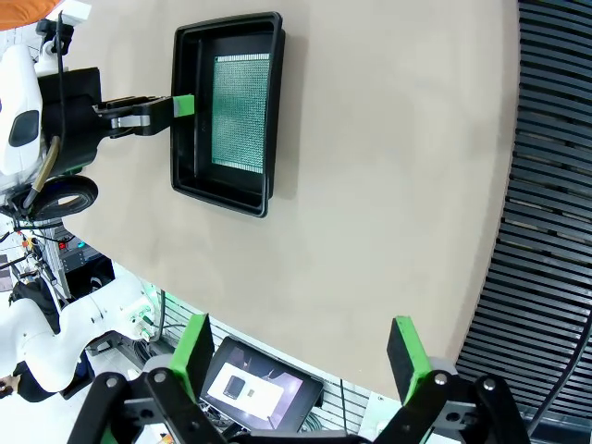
**I'd like the distance from the camera to the surface at (304, 342). (in millimeters)**
376 millimeters

**Let me check the distance from the surface at (119, 83) to the surface at (304, 342). (in millimeters)**
460 millimeters

**Based on this photo, what's the distance between the surface at (329, 100) and the surface at (340, 162) (millimeters)?**
55 millimeters

**Which of the surface at (329, 100) or the surface at (464, 15) is the shorter distance from the camera?**
the surface at (464, 15)

**Do you think the surface at (119, 83) or the surface at (376, 20) is closer to the camera?**
the surface at (376, 20)

**The surface at (101, 38) vs the surface at (340, 162), which is nearer the lens?**
the surface at (340, 162)

